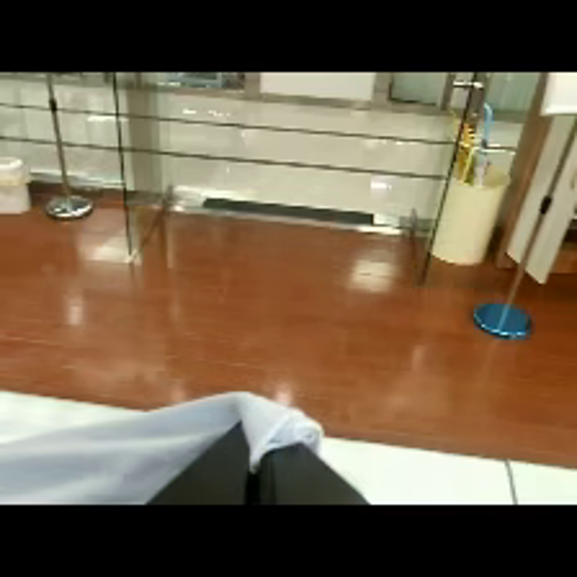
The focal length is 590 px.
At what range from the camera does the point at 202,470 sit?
148mm
